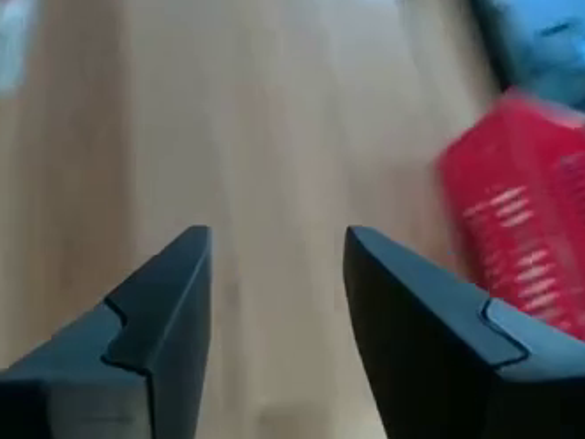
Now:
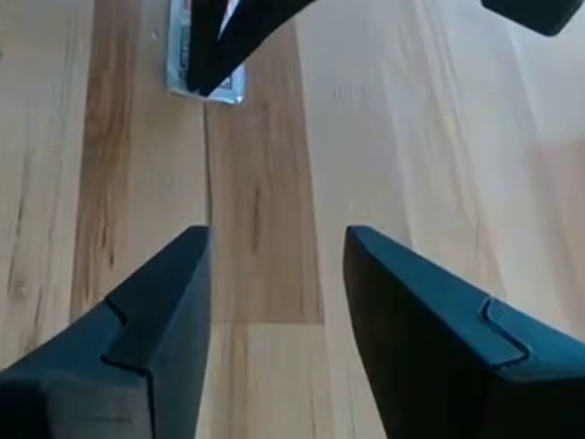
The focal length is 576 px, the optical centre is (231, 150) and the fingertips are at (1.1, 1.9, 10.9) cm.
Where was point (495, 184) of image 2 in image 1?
[316, 204]
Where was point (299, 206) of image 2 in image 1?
[121, 214]
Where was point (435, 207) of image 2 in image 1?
[261, 222]
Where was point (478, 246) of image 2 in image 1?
[299, 263]
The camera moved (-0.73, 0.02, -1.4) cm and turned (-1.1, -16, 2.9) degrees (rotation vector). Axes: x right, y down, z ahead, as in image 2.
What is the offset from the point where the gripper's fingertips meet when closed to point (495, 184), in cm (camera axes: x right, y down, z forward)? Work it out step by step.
Match in image 1: (316, 204)
Lens distortion: small
With the camera's turn undone = (316, 204) rotated by (1.1, 16, -2.9) degrees = (495, 188)
Parallax in y = 188 - 184 = 4 px, too small to triangulate
Depth by eye ≈ 26.2 cm
Right of the camera = (x - centre x) × depth / focal length = (495 - 231) × 26.2 / 576 = 12.0 cm
Down from the camera = (y - centre y) × depth / focal length = (184 - 150) × 26.2 / 576 = 1.5 cm
From the fingertips = (right, down, depth) - fingertips = (12.0, 1.5, 26.2) - (1.1, 1.9, 10.9) = (10.9, -0.4, 15.3) cm
Would closing now pinch that exact spot? no
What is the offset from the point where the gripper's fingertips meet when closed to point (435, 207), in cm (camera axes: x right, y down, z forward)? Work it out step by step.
Match in image 1: (261, 222)
Lens distortion: small
With the camera's turn undone = (261, 222) rotated by (1.1, 16, -2.9) degrees = (432, 209)
Parallax in x = 432 - 435 = -3 px, too small to triangulate
Depth by eye ≈ 24.4 cm
Right of the camera = (x - centre x) × depth / focal length = (435 - 231) × 24.4 / 576 = 8.6 cm
Down from the camera = (y - centre y) × depth / focal length = (207 - 150) × 24.4 / 576 = 2.4 cm
From the fingertips = (right, down, depth) - fingertips = (8.6, 2.4, 24.4) - (1.1, 1.9, 10.9) = (7.5, 0.5, 13.5) cm
Would closing now pinch that exact spot? no
